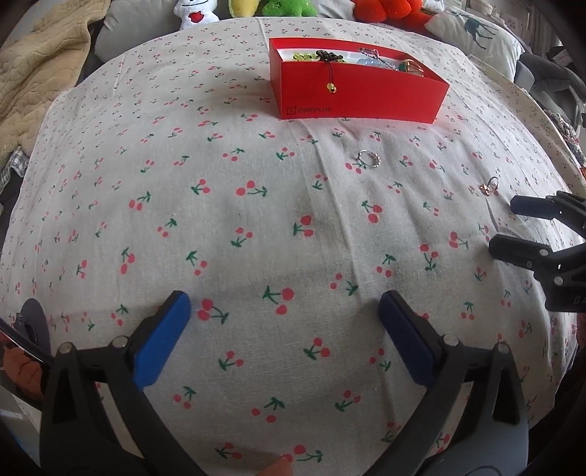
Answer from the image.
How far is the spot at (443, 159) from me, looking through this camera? Roughly 16.0 centimetres.
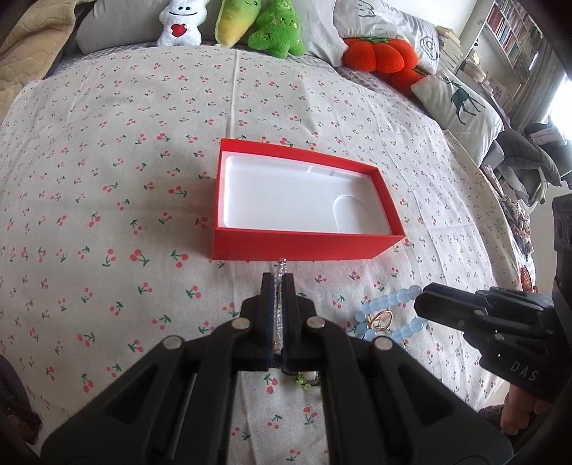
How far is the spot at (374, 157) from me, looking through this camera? Roughly 34.3 centimetres.
